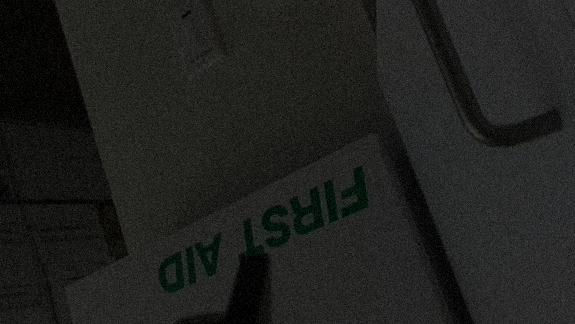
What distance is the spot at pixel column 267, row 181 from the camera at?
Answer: 34.0 inches
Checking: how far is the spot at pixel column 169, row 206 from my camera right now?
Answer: 37.5 inches
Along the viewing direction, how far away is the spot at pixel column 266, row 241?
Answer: 26.8 inches
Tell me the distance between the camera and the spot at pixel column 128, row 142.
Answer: 39.7 inches
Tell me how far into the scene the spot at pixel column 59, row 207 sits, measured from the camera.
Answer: 135.8 inches
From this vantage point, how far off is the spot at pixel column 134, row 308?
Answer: 30.4 inches
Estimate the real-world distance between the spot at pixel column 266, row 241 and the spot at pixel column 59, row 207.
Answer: 119.8 inches
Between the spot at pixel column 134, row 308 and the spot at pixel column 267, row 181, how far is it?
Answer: 9.8 inches
